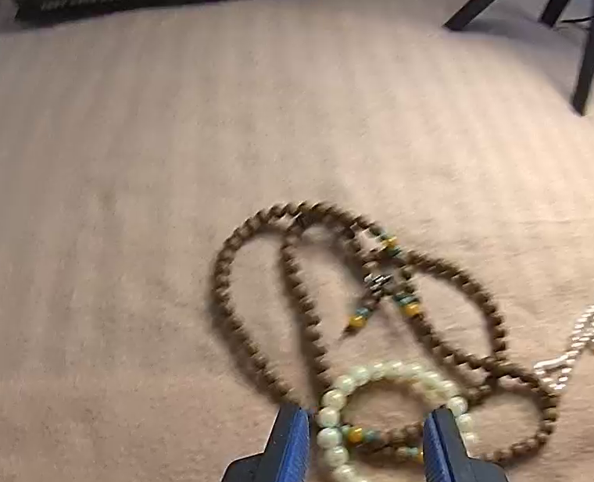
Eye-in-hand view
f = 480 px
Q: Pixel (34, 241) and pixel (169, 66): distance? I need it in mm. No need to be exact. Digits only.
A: 134
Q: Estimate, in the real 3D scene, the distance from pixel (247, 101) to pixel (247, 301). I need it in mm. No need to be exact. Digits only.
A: 122
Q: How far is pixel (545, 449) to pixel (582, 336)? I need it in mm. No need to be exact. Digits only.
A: 64
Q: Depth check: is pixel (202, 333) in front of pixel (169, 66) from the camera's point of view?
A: yes
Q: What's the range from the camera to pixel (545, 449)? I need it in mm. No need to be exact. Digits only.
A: 170
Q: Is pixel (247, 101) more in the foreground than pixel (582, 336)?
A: no
